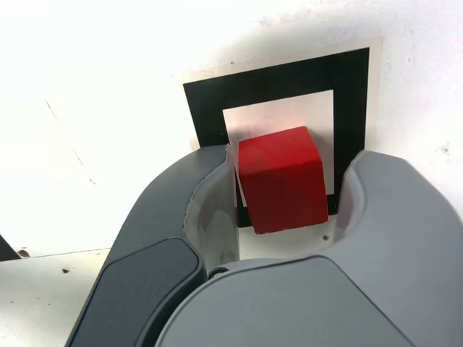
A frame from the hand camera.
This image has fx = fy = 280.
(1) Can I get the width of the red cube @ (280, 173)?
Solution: The red cube @ (280, 173): about 3.9 centimeters.
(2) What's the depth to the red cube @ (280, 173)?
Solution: Estimated at 13.6 centimeters.
